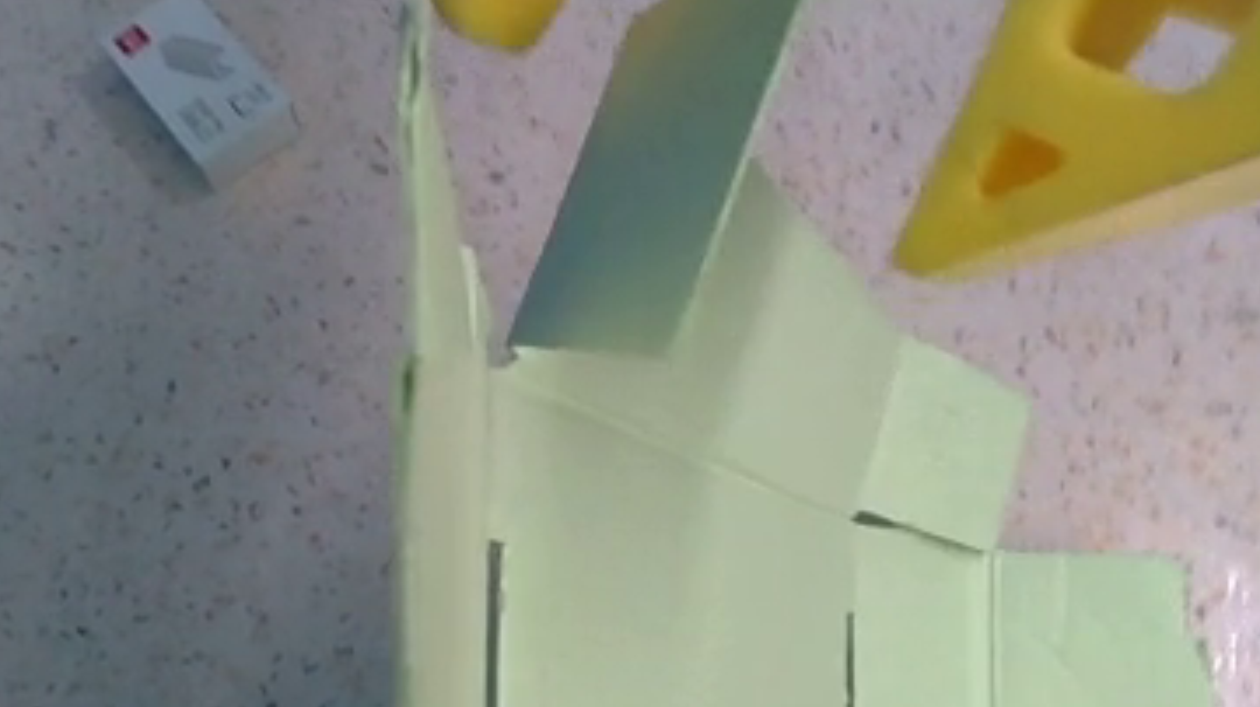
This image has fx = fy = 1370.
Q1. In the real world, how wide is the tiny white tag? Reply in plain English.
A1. For the tiny white tag, the width is 3.1 centimetres.

